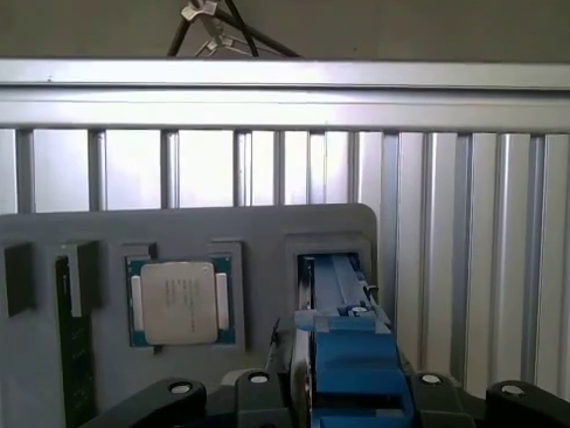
the point at (181, 152) depth estimate: 0.248 metres.
estimated depth of the blue rail at (355, 402): 0.108 metres.
closer: the point at (67, 22) or the green memory stick at (73, 333): The green memory stick at (73, 333).
the point at (518, 133) distance from viewpoint: 0.248 metres.
the point at (460, 303) depth: 0.253 metres.
the point at (103, 259) depth estimate: 0.241 metres.
point-to-point distance the blue rail at (355, 402)–the green memory stick at (73, 333): 0.171 metres.
dist the point at (103, 259) to the point at (502, 154): 0.220 metres.
